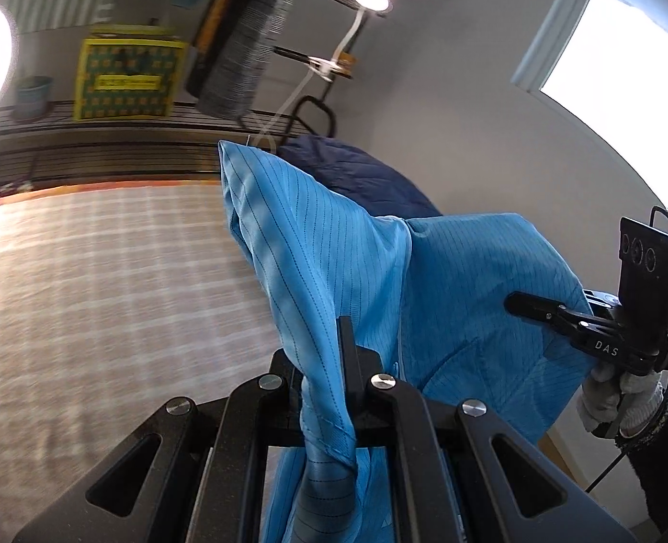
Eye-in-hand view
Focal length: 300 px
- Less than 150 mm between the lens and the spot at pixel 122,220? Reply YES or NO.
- NO
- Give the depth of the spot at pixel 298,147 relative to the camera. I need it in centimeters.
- 45.6 cm, roughly.
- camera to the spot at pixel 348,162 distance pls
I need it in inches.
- 20.2 in.
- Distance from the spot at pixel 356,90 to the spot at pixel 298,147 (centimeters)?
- 143.7 cm
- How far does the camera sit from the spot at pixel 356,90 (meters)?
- Somewhere near 1.559 m.
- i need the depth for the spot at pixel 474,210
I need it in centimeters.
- Somewhere near 115.5 cm.
